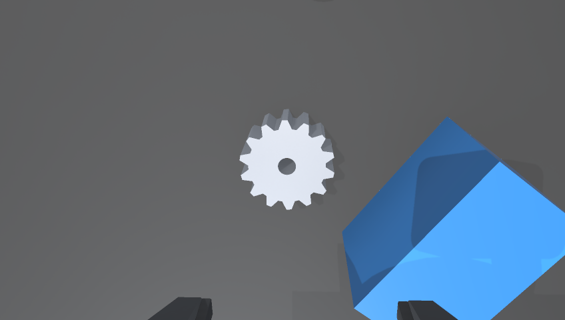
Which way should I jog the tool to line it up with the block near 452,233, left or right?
Right

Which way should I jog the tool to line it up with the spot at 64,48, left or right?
Left

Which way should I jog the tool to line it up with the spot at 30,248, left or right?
Left

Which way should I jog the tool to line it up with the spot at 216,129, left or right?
Left

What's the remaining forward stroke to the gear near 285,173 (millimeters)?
Approx. 110mm

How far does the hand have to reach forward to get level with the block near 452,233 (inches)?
Approx. 2.7in

